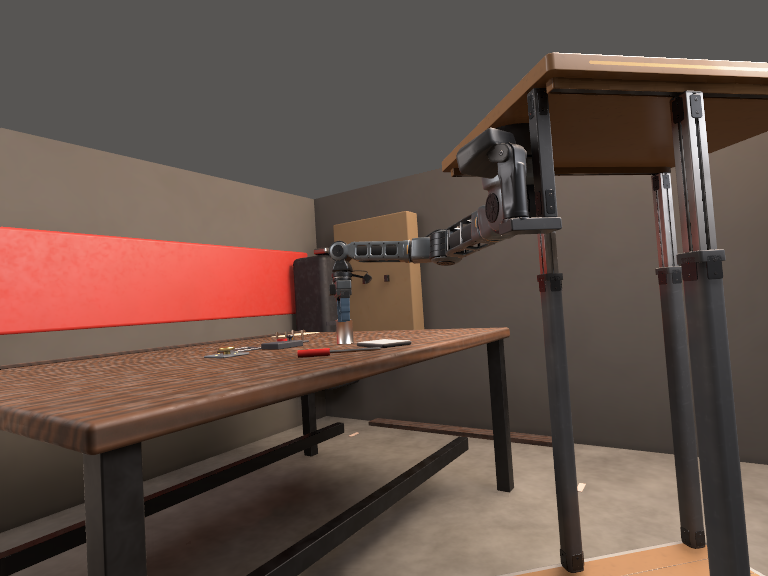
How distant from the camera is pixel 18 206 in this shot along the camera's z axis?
2225mm

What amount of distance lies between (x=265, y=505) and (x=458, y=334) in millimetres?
1252

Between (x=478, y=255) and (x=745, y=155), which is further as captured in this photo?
(x=478, y=255)

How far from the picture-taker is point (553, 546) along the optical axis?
1.68 meters

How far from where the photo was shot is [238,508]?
7.146 feet

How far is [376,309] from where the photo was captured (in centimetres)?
343.1

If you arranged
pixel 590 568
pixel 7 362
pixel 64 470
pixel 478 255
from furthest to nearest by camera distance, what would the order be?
pixel 478 255
pixel 64 470
pixel 7 362
pixel 590 568

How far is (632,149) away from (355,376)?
3.166 ft

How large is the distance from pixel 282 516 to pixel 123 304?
1.49m

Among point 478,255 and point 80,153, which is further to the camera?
point 478,255

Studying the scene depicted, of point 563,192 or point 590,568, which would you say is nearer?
point 590,568

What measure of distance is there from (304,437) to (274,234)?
5.684 ft

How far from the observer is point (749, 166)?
2.33 meters

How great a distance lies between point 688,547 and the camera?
137.0 cm

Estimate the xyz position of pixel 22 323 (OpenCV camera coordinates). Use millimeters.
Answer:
(-1748, 172, 2195)

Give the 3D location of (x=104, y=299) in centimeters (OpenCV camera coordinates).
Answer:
(-154.5, 6.4, 251.0)

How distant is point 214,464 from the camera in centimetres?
284.5

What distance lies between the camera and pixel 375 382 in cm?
364.7

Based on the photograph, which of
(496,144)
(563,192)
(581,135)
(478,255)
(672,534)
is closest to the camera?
(496,144)

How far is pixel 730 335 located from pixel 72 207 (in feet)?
11.61

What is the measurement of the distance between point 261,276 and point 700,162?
3.02m

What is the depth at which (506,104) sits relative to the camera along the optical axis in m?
0.92

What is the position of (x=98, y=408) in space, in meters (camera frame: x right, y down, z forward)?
(-0.500, 0.211, 0.795)
